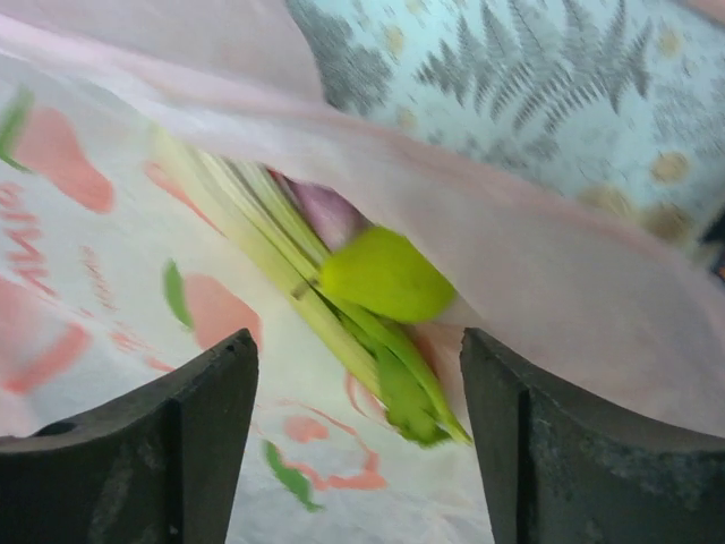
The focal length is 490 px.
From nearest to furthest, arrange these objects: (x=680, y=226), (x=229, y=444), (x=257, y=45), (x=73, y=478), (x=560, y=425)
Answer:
(x=73, y=478) → (x=560, y=425) → (x=229, y=444) → (x=680, y=226) → (x=257, y=45)

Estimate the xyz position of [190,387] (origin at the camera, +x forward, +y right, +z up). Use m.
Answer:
(0.096, -0.034, -0.023)

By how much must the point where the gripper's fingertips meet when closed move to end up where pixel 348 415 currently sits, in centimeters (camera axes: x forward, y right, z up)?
(24.1, -1.0, -9.4)

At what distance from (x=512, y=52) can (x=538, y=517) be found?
33.2 centimetres

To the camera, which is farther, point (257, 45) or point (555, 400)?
point (257, 45)

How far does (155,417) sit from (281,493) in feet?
1.204

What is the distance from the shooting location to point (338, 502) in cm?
39.9

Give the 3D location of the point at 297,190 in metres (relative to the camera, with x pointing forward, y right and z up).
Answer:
(0.359, -0.048, 0.059)

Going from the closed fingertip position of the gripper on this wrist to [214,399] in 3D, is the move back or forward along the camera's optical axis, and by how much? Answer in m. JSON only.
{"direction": "back", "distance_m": 0.044}

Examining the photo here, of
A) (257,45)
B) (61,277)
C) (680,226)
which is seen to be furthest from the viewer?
(61,277)

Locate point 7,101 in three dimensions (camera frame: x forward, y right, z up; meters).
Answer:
(0.387, -0.283, 0.136)

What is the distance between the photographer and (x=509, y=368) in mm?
106

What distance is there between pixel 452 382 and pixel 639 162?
202mm

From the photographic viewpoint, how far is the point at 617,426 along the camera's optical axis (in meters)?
0.075

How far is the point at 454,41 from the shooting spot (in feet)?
1.144

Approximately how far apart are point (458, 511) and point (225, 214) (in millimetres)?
292

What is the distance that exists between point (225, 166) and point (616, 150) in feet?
0.897

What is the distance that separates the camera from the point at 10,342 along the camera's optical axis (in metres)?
0.433

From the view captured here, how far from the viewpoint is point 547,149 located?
1.124ft

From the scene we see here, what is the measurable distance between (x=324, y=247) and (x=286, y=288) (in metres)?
0.046

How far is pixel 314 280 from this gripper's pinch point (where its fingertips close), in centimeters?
21.3

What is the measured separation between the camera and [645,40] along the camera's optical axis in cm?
32.4

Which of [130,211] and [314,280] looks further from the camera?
[130,211]

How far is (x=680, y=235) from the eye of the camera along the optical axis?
32.9 cm

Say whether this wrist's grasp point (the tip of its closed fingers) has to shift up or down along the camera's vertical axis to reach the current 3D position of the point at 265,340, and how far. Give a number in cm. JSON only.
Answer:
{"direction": "down", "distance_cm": 3.6}

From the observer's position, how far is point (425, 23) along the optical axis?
13.84 inches

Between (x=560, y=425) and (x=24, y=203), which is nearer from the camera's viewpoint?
(x=560, y=425)
